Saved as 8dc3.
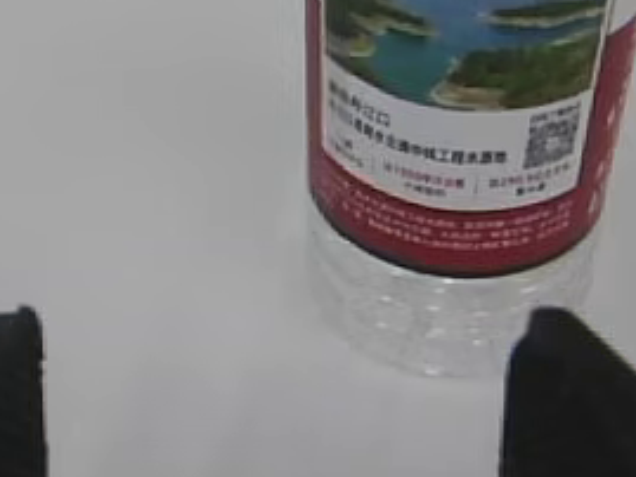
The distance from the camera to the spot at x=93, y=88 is thirty-two centimetres.
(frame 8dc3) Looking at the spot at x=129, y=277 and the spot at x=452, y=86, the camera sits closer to the spot at x=452, y=86.
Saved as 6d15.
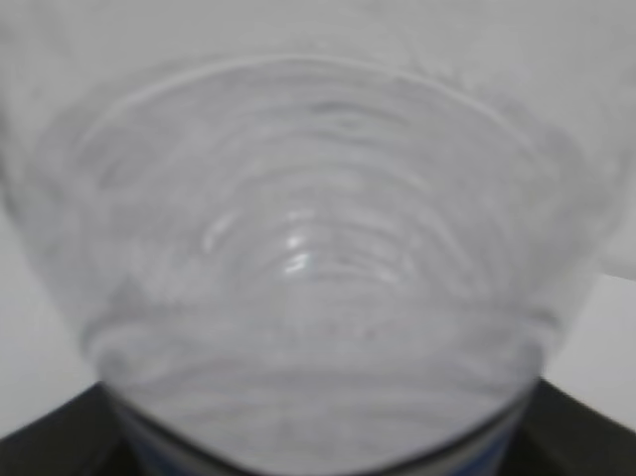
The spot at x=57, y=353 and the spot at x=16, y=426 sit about four centimetres from each other.
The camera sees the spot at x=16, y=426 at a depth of twenty-three centimetres.
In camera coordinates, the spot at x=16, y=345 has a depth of twenty-seven centimetres.
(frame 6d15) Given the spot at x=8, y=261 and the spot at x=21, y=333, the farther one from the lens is the spot at x=8, y=261.
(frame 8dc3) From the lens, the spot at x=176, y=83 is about thirty-two centimetres away.
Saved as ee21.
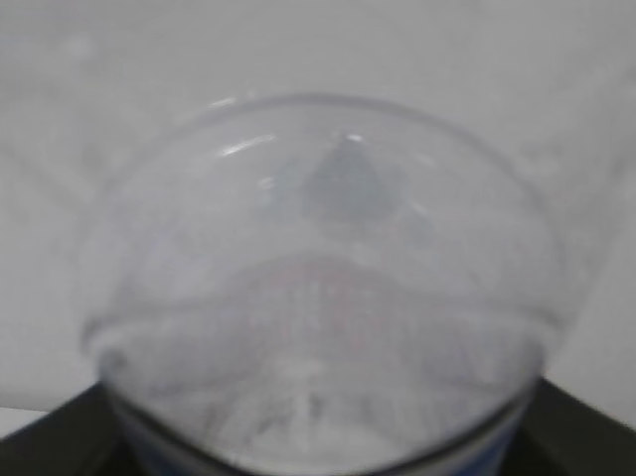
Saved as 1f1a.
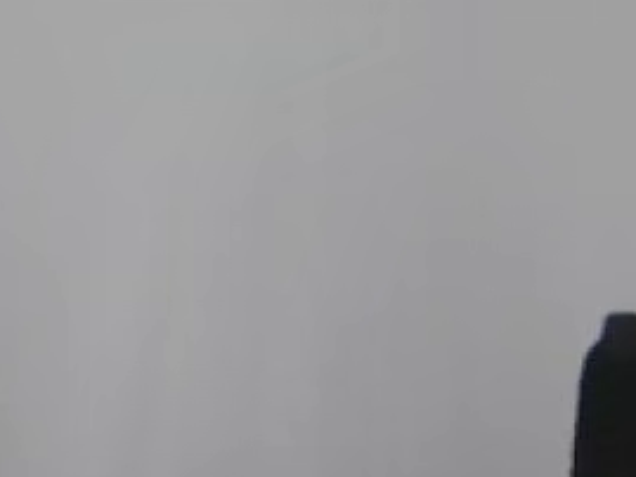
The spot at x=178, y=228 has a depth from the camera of thirty-nine centimetres.
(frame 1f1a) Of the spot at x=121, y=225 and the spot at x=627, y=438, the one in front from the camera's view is the spot at x=627, y=438.
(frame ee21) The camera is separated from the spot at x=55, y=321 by forty-four centimetres.
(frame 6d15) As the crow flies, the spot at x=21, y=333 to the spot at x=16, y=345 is one centimetre.
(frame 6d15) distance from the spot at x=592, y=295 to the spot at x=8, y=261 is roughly thirty-nine centimetres
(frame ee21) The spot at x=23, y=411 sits forty-five centimetres from the camera.
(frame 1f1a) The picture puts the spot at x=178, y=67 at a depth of forty-three centimetres.
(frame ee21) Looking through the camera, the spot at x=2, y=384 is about forty-seven centimetres away.
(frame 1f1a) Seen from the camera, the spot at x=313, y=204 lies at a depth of thirty-nine centimetres.
